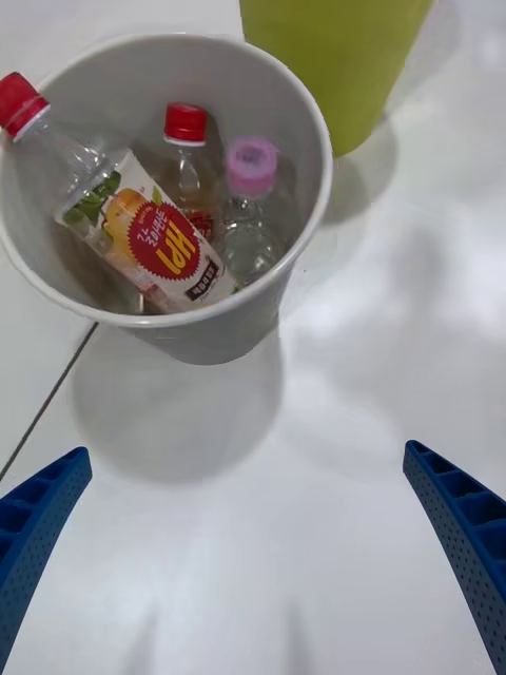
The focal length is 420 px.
pixel column 110, row 469 distance from lens (centimetres) ... 42.6
Euclidean distance pixel column 81, row 25 to pixel column 357, row 362 (centimetres) ... 58.7
pixel column 357, row 362 depth value (centimetres) ... 44.6
estimated depth of pixel column 45, row 26 (centimetres) ... 56.5
